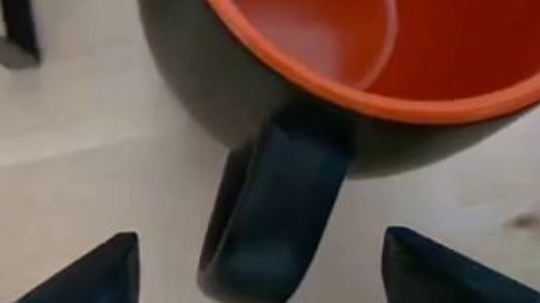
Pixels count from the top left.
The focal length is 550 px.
Say how far the tool tip is from the handle.
roughly 1.9 centimetres
